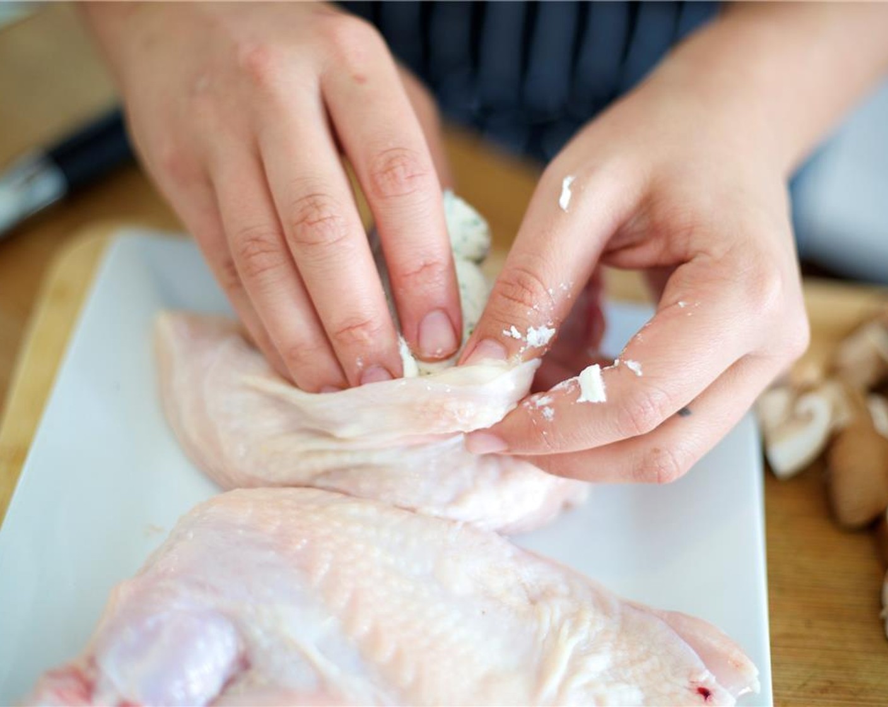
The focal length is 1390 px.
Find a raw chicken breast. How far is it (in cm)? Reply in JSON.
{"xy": [352, 430], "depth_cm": 49.1}
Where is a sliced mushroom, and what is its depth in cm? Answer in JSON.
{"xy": [794, 428], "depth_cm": 55.9}
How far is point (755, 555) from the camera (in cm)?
51.2
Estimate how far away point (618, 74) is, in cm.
67.6
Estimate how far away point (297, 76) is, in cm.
50.0
